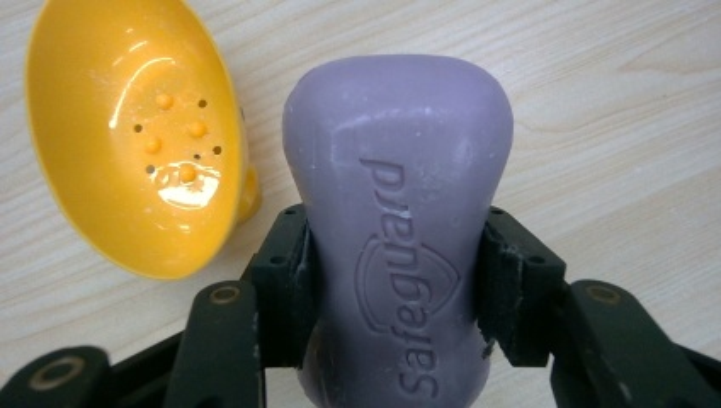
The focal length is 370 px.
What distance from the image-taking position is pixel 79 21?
150 millimetres

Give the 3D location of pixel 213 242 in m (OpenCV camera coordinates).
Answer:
(-0.057, 0.015, 0.143)

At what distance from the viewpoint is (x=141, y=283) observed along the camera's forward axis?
0.186 m

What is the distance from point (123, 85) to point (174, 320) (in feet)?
0.378

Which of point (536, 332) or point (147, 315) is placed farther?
point (147, 315)

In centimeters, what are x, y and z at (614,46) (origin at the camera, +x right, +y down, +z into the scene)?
(14.5, -9.0, 20.9)

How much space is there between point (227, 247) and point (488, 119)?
154 millimetres

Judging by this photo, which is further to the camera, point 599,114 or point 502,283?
point 599,114

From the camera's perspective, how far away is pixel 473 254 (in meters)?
0.084

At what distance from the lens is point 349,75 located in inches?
2.98

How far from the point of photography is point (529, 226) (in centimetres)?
19.6

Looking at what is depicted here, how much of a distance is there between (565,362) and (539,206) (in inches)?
5.74

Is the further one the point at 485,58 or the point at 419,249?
the point at 485,58

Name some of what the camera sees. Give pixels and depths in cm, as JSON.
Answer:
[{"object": "purple soap bar", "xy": [397, 213], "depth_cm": 7.5}, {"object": "yellow soap dish", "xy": [136, 135], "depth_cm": 16.9}]

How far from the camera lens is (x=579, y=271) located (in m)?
0.195

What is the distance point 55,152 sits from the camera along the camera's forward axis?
141mm

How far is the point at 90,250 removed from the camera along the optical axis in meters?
0.187

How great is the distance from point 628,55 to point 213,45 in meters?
0.222
